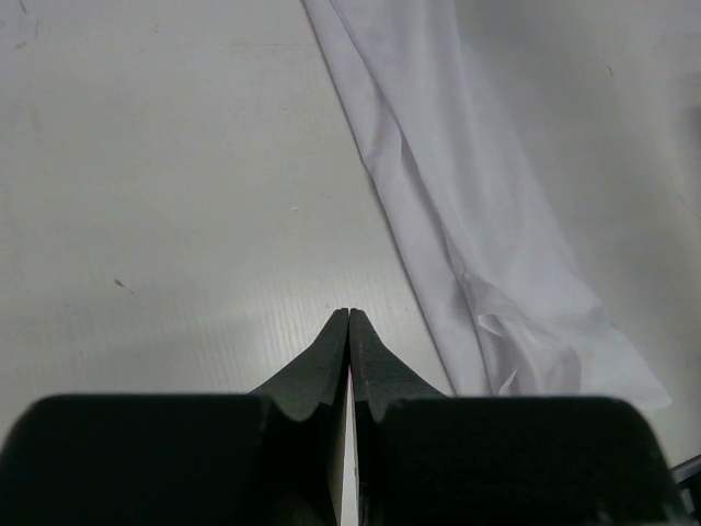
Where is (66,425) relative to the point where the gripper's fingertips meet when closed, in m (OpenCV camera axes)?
(-0.020, -0.005, -0.116)

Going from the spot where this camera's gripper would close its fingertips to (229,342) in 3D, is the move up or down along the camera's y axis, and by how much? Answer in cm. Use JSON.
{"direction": "down", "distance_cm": 3.2}

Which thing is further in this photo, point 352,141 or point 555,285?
point 555,285

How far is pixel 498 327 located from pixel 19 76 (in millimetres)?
408

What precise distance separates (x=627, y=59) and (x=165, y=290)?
0.542 m

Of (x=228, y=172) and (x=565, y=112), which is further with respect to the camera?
(x=565, y=112)

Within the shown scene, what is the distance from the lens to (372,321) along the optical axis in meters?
0.343

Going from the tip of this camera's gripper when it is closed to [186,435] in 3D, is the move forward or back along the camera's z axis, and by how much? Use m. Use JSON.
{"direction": "back", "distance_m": 0.116}

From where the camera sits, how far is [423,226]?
36.6cm

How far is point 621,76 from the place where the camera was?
46.8cm

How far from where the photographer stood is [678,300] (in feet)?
1.448

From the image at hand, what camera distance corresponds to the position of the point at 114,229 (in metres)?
0.299

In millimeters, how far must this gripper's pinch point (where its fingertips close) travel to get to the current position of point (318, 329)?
182

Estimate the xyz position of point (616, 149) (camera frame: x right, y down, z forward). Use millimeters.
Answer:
(295, -131, 447)

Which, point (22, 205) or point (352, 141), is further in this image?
point (352, 141)

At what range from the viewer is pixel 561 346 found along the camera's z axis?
0.389 m

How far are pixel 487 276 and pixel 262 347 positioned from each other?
0.203m

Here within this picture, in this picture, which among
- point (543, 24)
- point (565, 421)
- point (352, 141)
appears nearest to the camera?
point (565, 421)

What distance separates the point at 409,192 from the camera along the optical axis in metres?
0.367

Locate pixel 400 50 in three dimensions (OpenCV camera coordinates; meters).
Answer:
(0.055, -0.201, 0.387)

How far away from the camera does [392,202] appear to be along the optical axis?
0.361m

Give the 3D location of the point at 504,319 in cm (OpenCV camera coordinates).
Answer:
(14.5, 4.0, 37.6)

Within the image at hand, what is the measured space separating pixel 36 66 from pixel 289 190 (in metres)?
0.192

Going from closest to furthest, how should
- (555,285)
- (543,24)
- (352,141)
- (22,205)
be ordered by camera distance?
1. (22,205)
2. (352,141)
3. (555,285)
4. (543,24)

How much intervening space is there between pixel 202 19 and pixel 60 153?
151 millimetres

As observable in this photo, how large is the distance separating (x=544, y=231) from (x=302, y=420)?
1.357 ft

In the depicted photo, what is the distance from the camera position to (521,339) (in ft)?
1.240
